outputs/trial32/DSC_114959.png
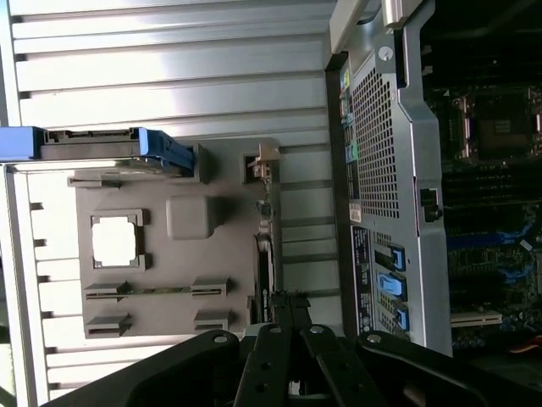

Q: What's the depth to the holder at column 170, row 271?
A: Roughly 35.7 centimeters from the viewpoint.
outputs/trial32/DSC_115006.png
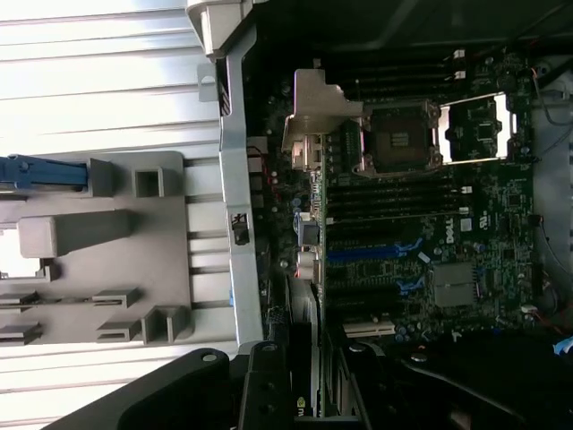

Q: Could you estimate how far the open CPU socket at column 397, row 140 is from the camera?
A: It's 36.6 centimeters away.
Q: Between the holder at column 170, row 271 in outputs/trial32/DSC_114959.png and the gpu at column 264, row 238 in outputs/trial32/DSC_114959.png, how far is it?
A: approx 12.8 centimeters
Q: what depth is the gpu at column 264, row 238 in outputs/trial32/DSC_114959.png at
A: The camera is 29.2 centimeters from the gpu at column 264, row 238 in outputs/trial32/DSC_114959.png.
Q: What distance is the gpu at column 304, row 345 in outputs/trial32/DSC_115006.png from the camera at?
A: 13.4 centimeters or so.
